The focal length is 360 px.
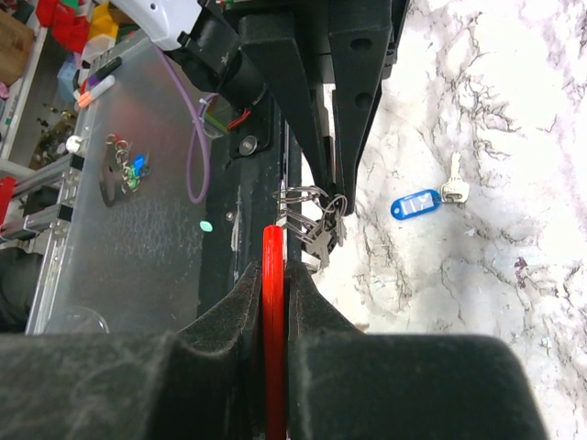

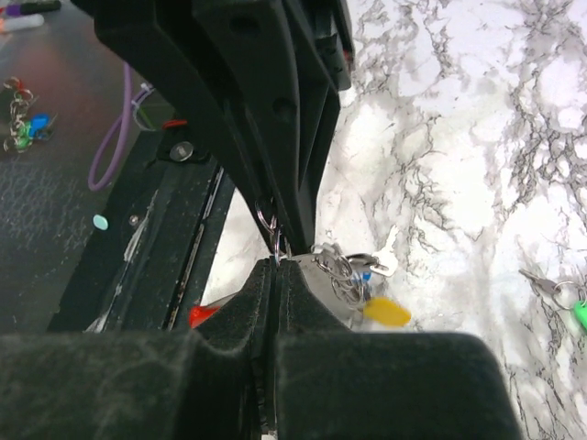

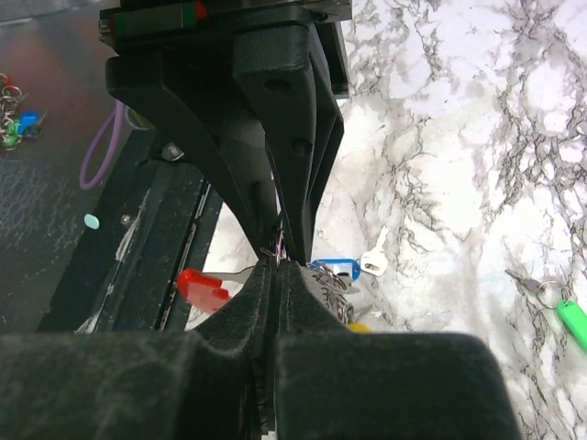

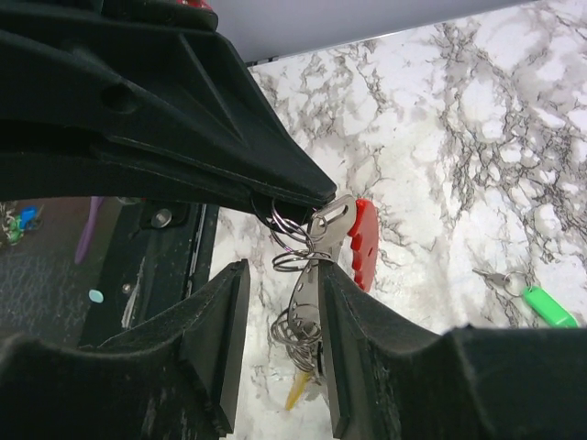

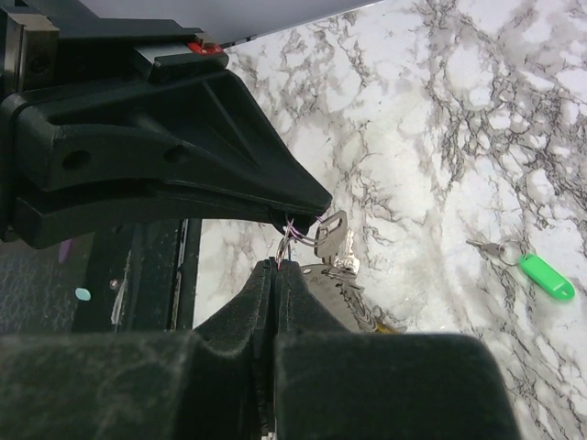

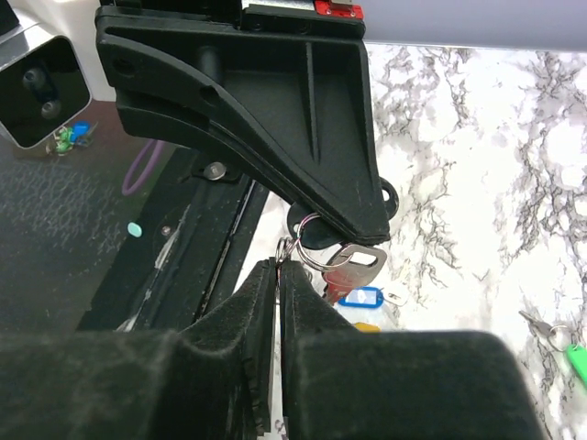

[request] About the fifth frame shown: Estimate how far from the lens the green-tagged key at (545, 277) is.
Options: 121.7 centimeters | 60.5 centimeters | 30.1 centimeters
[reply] 30.1 centimeters
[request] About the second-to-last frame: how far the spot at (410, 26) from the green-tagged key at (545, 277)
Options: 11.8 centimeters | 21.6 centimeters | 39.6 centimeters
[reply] 39.6 centimeters
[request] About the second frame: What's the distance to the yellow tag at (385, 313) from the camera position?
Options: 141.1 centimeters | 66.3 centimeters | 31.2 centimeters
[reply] 31.2 centimeters
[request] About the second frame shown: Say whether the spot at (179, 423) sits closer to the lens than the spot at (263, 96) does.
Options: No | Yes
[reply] Yes
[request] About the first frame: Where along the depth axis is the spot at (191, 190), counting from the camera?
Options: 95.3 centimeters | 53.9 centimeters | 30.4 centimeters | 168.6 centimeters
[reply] 53.9 centimeters
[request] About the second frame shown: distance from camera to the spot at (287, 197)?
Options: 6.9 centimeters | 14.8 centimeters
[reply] 14.8 centimeters
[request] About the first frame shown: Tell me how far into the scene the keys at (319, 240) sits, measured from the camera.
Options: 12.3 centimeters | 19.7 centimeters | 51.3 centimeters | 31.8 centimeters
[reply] 19.7 centimeters
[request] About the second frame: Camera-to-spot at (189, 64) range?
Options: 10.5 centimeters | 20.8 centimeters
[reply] 10.5 centimeters
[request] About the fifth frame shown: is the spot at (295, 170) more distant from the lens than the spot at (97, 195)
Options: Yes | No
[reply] Yes
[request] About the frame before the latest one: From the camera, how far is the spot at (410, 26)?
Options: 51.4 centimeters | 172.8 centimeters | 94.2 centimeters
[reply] 51.4 centimeters
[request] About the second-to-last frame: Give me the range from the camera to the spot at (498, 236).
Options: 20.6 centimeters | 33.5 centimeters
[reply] 33.5 centimeters
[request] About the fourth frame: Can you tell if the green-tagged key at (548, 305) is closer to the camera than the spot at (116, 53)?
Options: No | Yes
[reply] No
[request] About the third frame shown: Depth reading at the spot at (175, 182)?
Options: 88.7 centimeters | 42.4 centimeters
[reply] 42.4 centimeters
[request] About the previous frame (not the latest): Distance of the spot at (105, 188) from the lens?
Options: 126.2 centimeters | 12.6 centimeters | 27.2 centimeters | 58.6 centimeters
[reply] 12.6 centimeters
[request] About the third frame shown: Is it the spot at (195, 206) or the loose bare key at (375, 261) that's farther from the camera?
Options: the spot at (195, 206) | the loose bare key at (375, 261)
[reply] the spot at (195, 206)
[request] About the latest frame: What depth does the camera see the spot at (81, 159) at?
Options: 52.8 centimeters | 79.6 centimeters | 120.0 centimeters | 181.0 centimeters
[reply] 52.8 centimeters
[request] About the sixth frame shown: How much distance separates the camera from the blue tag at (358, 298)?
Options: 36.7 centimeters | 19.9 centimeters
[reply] 36.7 centimeters
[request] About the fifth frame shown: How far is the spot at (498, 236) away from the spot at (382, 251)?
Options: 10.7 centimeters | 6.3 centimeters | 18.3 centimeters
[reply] 10.7 centimeters
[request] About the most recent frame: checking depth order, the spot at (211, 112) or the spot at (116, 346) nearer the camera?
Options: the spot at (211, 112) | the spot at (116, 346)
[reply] the spot at (116, 346)
